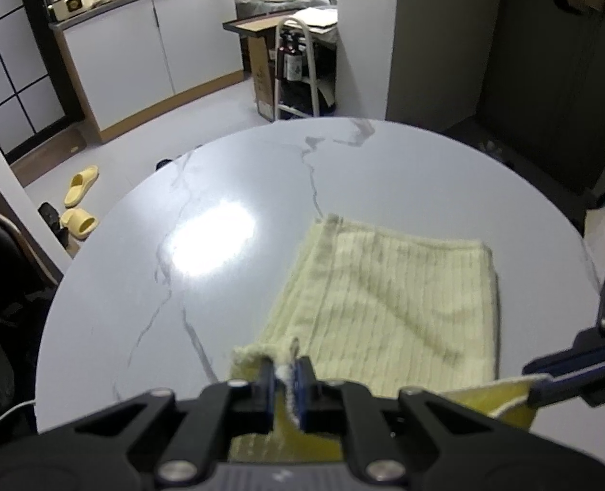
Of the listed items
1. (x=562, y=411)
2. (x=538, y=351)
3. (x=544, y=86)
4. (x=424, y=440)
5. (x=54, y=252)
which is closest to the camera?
(x=424, y=440)

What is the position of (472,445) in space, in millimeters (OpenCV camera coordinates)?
(37, 41, 59)

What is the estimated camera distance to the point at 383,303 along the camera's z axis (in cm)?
26.4

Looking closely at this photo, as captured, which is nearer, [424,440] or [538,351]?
[424,440]

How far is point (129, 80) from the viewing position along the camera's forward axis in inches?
63.28

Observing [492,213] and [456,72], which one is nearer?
[492,213]

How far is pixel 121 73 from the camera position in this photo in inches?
60.96

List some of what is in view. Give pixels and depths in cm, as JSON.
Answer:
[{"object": "pale yellow ribbed towel", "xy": [386, 304], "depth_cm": 26.3}, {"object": "cart", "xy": [300, 74], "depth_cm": 124.8}, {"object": "round white marble table", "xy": [238, 184], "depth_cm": 36.6}]

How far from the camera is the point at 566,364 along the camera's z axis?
0.119 m

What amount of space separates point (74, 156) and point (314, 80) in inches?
56.22

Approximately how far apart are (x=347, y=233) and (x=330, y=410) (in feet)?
0.743

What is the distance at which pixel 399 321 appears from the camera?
254 mm

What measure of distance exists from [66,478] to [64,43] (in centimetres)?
197.8

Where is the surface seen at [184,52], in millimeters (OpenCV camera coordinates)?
(-647, -1124, 1726)

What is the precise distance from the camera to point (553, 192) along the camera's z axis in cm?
146.0

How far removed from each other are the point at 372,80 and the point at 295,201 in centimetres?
103.0

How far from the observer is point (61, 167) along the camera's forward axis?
163.7 centimetres

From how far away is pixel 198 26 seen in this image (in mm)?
1660
